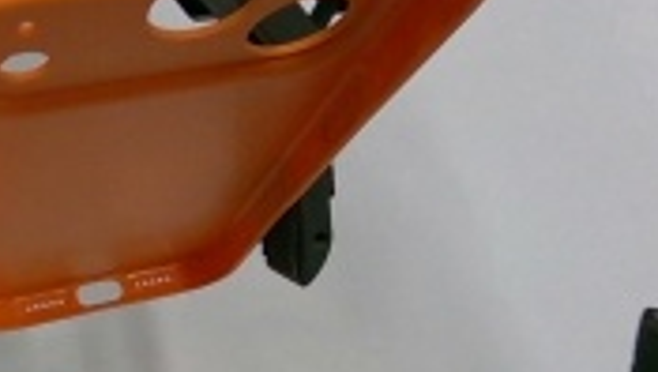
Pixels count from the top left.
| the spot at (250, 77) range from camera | 0.136 meters |
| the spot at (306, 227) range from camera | 0.186 meters |
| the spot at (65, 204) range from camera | 0.155 meters |
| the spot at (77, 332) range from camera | 0.264 meters |
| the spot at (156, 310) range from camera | 0.280 meters |
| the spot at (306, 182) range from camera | 0.170 meters |
